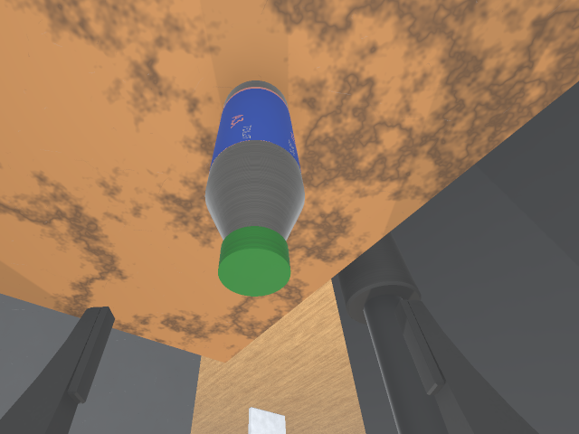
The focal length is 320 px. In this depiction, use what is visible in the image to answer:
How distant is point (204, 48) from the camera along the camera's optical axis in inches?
8.88

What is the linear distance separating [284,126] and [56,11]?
174 millimetres

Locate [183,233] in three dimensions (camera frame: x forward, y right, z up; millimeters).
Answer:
(336, -116, -18)

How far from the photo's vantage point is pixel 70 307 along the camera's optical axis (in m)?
0.404

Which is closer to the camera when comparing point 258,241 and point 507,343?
point 258,241

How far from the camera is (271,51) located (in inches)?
9.13

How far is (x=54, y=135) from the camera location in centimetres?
25.4

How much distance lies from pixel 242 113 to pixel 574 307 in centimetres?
53.5

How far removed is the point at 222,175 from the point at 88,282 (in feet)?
1.071

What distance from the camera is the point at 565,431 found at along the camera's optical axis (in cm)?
43.4

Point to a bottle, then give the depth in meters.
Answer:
[254, 189], 0.145 meters

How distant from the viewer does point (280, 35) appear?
22.6 centimetres

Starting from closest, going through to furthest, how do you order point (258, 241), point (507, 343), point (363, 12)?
point (258, 241)
point (363, 12)
point (507, 343)

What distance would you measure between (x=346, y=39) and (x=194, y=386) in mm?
615

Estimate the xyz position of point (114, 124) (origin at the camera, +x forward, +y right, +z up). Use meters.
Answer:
(0.253, -0.147, 0.077)

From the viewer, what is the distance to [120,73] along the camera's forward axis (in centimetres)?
23.0

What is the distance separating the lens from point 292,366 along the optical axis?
2.391 meters
